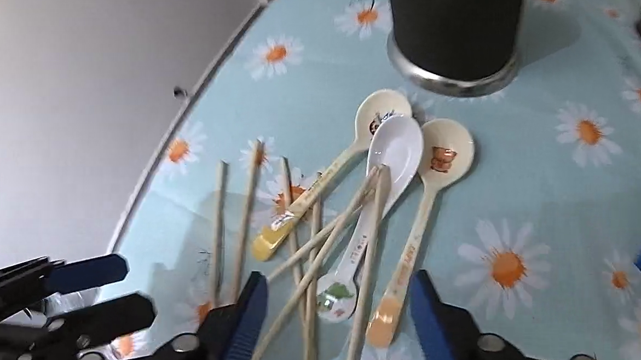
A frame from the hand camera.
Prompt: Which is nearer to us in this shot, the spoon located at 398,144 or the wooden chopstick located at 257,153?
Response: the spoon

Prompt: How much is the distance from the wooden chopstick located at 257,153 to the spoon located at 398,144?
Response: 119 millimeters

